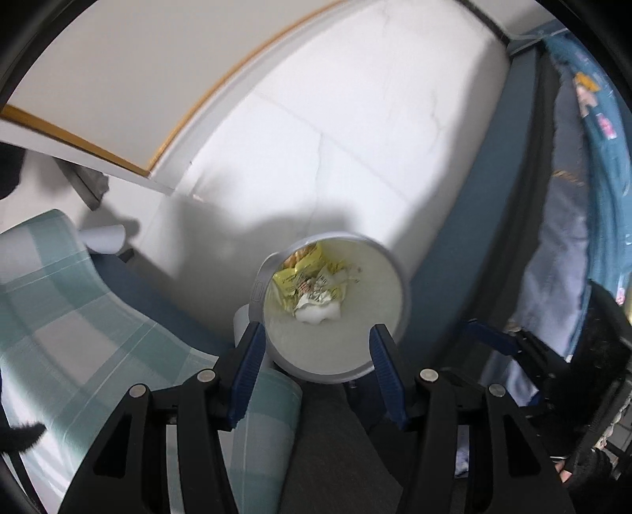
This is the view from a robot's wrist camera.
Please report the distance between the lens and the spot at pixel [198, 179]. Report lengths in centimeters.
44.5 centimeters.
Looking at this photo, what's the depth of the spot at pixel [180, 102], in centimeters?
26.7 centimeters.
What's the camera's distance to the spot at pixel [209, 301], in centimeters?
48.4 centimeters.
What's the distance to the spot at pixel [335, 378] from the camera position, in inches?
11.6 inches.
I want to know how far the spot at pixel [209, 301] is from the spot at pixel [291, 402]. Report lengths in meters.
0.304 meters.
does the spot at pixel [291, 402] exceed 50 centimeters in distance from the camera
No.
